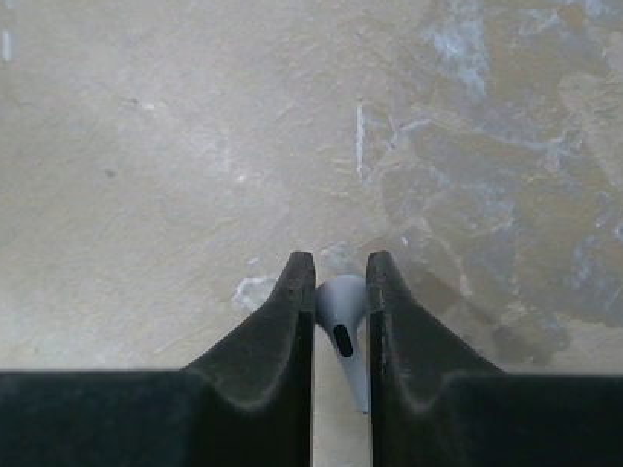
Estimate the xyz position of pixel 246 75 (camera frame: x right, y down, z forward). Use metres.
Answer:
(-0.019, -0.047, 0.176)

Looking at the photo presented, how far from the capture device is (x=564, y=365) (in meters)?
0.161

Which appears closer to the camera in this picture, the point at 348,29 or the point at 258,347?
the point at 258,347

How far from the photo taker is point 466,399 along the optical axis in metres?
0.040

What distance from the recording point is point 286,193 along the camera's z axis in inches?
6.83

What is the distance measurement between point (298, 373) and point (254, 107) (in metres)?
0.109

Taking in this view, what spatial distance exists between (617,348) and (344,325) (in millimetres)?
77

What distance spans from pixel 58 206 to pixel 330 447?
0.107 meters

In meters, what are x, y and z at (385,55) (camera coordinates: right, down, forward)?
(0.021, -0.051, 0.169)

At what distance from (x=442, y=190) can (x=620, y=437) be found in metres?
0.138

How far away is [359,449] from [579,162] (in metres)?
0.100

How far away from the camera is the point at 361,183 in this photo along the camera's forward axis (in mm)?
170

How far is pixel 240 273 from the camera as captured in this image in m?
0.175

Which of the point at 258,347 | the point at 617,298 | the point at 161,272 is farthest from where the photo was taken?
the point at 161,272

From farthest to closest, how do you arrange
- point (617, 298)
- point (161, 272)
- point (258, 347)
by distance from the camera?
point (161, 272) → point (617, 298) → point (258, 347)

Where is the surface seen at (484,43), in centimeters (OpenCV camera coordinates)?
(4.9, -5.4, 16.5)

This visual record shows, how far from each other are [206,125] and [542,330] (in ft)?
0.367

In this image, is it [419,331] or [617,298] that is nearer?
[419,331]

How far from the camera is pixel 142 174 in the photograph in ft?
0.592

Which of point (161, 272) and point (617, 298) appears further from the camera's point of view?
point (161, 272)

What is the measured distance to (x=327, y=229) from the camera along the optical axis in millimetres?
172

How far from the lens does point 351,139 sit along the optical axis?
171 mm

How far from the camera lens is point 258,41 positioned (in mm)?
175
